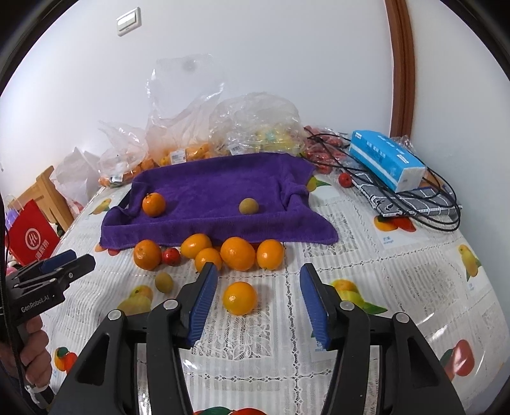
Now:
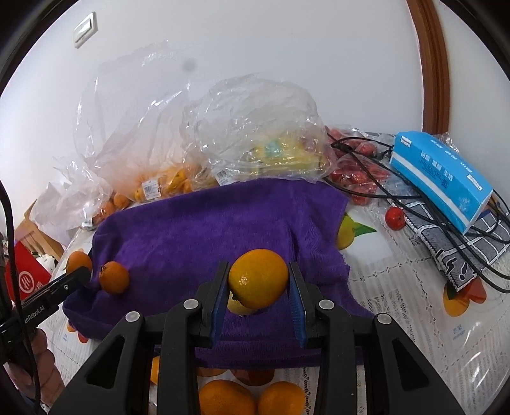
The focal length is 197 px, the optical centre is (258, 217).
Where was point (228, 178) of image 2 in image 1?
[238, 152]
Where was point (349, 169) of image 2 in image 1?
[318, 152]
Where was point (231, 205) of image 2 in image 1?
[240, 168]
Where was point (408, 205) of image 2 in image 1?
[356, 174]
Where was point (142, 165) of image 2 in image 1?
[176, 138]
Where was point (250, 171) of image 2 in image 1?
[255, 147]
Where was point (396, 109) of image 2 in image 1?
[367, 116]
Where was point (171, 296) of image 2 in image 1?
[199, 212]
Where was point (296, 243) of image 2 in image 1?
[280, 186]
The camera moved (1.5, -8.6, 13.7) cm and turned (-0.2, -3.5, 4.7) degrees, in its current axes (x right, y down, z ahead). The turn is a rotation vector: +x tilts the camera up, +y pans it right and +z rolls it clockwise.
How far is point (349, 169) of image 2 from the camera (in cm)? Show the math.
In image 1: (318, 152)
Lens distortion: too large to triangulate
Depth ~ 24.2 cm
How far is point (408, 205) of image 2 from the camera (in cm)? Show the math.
In image 1: (356, 174)
Lens distortion: too large to triangulate
Depth ~ 19.0 cm
